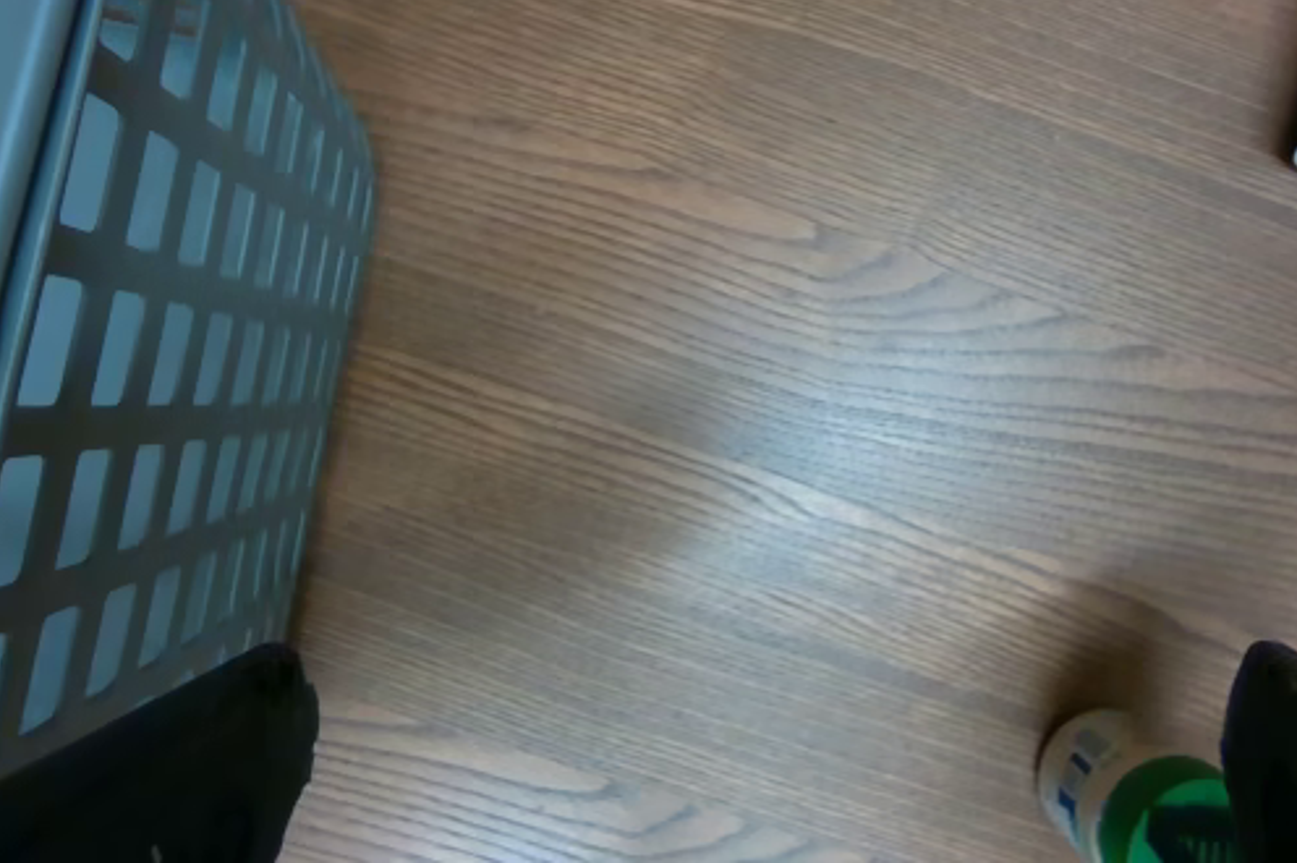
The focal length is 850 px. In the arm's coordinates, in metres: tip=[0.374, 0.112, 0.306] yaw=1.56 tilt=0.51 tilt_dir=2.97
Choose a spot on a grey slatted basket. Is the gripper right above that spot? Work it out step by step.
Grey slatted basket: pixel (134, 173)
Spot straight below the gripper: (667, 495)
Offset right in the picture ≈ -0.115 m
Offset up in the picture ≈ 0.081 m
Picture right, in the arm's axes = (cos(yaw), sin(yaw)) = (cos(1.56), sin(1.56)) = (0.011, 1.000)
Picture up, in the arm's axes = (-sin(yaw), cos(yaw)) = (-1.000, 0.011)
Move = offset right × picture right + offset up × picture up = -0.115 × (0.011, 1.000) + 0.081 × (-1.000, 0.011) = (-0.082, -0.114) m
New position = tip + move = (0.374, 0.112) + (-0.082, -0.114) = (0.292, -0.002) m
Distance to move = √((-0.082)² + (-0.114)²) = 0.140 m
Lined up (within 0.02 m)? 0.140 ≥ 0.02, so no
